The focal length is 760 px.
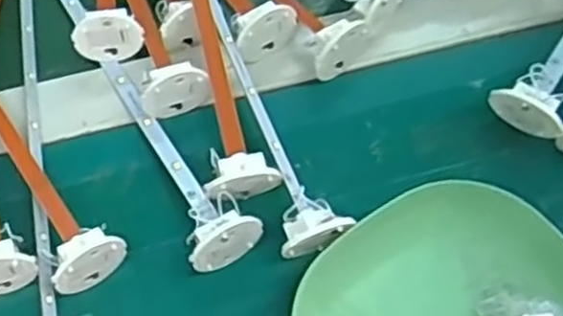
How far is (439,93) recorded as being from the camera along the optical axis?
0.447 m

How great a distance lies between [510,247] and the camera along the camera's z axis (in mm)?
402

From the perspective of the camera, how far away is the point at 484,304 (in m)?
0.397

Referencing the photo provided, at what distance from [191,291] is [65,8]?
0.630 feet

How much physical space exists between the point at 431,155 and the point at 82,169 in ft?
0.634

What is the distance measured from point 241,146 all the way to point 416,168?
0.339 ft

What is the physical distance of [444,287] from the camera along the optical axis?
40.0 cm

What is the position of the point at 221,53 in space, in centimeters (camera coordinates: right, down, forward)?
(-3.3, -5.7, 41.1)

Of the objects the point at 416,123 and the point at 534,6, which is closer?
the point at 416,123

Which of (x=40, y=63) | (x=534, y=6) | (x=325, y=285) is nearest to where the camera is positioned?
(x=325, y=285)

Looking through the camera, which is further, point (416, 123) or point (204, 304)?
point (416, 123)

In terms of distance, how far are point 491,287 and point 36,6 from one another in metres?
0.303

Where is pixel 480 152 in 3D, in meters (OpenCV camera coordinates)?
(0.109, -0.003, 0.438)

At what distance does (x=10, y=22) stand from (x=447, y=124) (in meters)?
0.261

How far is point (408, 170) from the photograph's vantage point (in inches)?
17.05

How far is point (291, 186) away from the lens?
15.35 inches

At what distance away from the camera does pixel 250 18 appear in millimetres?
423

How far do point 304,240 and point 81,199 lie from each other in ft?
0.398

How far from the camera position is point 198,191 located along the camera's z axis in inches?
15.38

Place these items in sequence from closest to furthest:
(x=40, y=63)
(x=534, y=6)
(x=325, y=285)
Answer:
(x=325, y=285), (x=40, y=63), (x=534, y=6)

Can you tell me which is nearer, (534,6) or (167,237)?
(167,237)

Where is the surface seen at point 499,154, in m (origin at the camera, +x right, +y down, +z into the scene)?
(0.119, -0.002, 0.438)

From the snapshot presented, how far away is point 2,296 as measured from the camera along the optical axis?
14.78 inches
